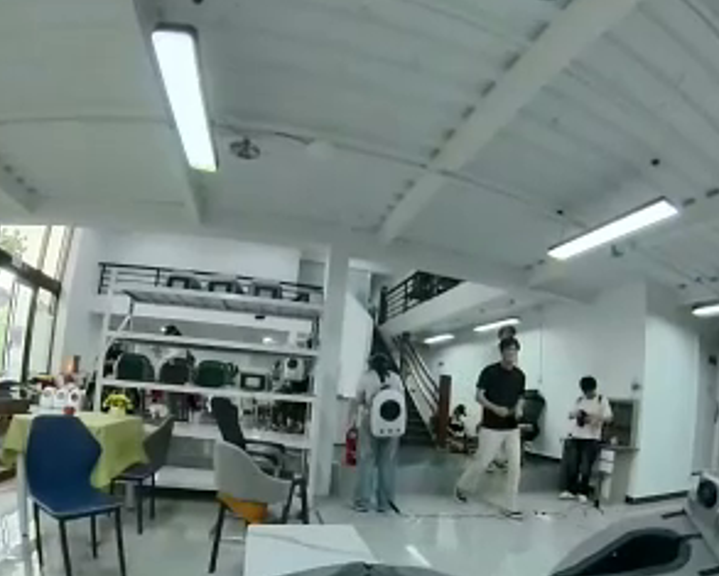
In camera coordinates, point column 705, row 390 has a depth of 4.09 m.
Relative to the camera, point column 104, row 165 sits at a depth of 2.94 m.
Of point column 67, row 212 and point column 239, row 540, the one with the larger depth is point column 67, row 212.
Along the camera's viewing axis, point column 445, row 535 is 2.42 m out.
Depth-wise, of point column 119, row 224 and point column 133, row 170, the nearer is point column 133, row 170.
